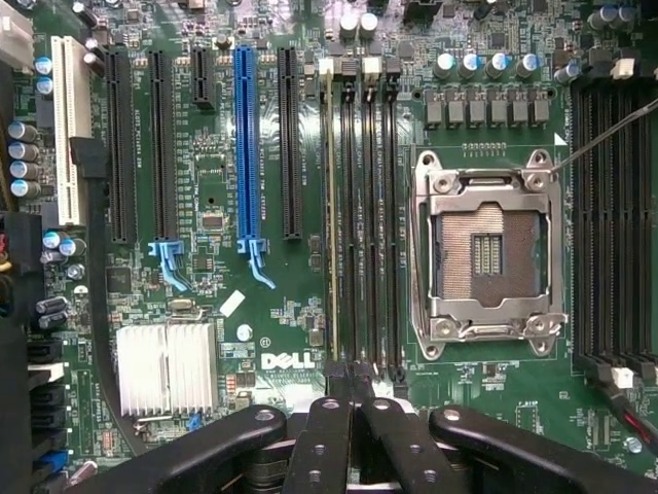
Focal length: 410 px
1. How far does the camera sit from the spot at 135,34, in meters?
~0.196 meters
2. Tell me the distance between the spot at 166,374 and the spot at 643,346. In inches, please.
~9.2 inches
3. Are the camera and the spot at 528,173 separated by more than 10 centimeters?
Yes
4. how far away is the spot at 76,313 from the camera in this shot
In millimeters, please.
~200 millimeters
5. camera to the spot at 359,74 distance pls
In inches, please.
~7.4 inches
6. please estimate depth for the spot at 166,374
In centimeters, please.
~19.3 centimeters
